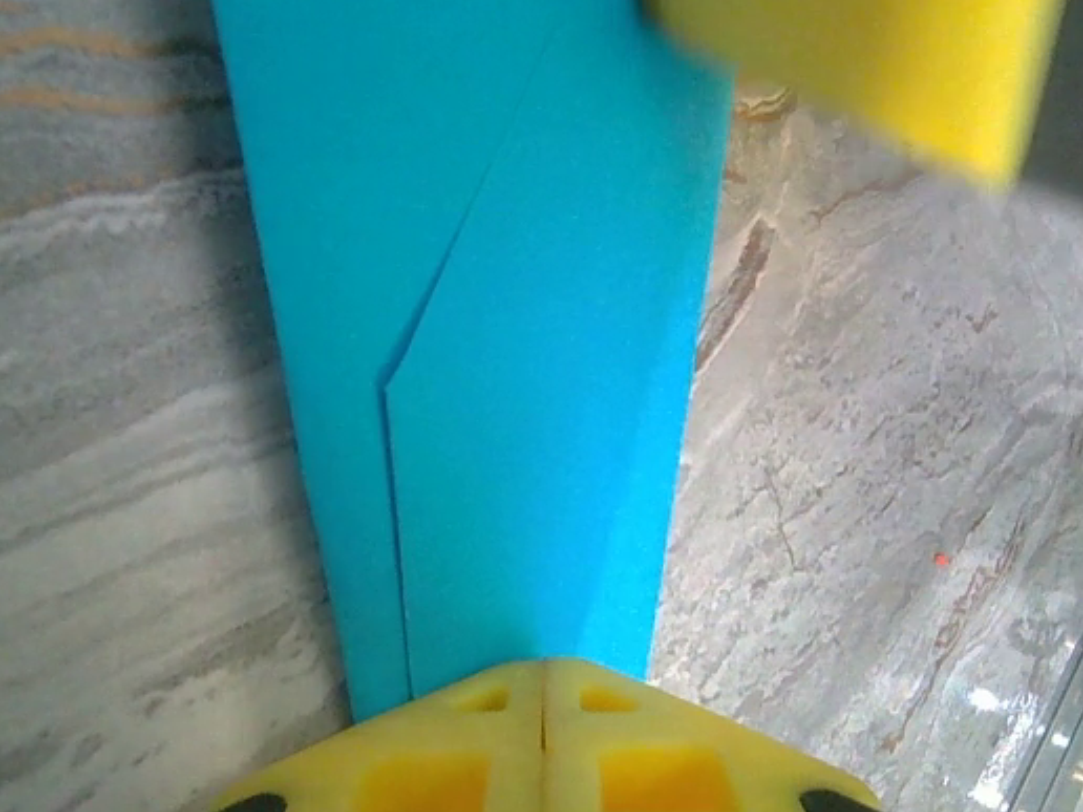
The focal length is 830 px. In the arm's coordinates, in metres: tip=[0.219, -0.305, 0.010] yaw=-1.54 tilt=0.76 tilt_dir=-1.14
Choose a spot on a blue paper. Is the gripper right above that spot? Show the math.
Blue paper: pixel (481, 150)
Going straight down, the gripper lands at: (523, 700)
Error right in the image ≈ -0.009 m
Error up in the image ≈ 0.060 m
Image right, in the arm's axes = (cos(yaw), sin(yaw)) = (cos(-1.54), sin(-1.54)) = (0.031, -1.000)
Image up, in the arm's axes = (-sin(yaw), cos(yaw)) = (1.000, 0.031)
Move = error right × image right + error up × image up = -0.009 × (0.031, -1.000) + 0.060 × (1.000, 0.031) = (0.060, 0.011) m
New position = tip + move = (0.219, -0.305) + (0.060, 0.011) = (0.279, -0.294) m
Distance to move = √(0.060² + 0.011²) = 0.061 m
Lined up (within 0.02 m)? 0.061 ≥ 0.02, so no
